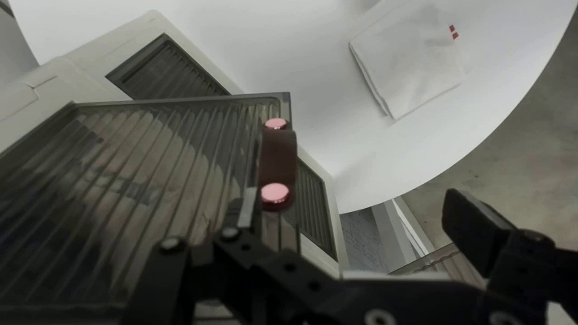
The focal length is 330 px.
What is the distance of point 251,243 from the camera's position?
0.362ft

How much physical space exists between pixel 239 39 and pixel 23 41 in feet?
1.404

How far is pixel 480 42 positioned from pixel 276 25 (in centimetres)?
34.7

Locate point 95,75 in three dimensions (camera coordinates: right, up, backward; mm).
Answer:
(-211, 96, -359)

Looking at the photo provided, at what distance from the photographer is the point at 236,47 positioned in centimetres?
57.6

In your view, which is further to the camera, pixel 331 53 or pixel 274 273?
pixel 331 53

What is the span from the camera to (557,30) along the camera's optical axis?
0.553 meters

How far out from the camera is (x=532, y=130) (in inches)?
57.07

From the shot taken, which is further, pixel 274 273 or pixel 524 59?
pixel 524 59

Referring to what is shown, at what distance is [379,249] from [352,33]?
2.176 ft

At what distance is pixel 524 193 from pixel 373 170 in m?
1.336

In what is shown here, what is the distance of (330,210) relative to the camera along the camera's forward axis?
1.996 ft

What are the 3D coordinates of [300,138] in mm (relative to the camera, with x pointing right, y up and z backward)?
(20, 50, -670)

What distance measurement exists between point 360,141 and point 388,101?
0.340ft

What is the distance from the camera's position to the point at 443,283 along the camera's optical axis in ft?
0.313

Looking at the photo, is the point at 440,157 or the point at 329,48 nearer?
the point at 329,48

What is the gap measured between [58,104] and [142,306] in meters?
0.285

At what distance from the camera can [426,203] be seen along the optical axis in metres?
1.705

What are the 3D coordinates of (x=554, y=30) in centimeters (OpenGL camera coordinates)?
(44.1, 22.2, -55.4)

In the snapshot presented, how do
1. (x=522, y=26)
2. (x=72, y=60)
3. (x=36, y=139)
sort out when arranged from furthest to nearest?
(x=522, y=26) > (x=72, y=60) > (x=36, y=139)

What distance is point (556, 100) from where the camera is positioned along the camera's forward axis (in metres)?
1.372

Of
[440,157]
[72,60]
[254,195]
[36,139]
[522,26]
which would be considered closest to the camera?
[254,195]

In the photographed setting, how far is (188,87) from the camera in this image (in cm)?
49.6
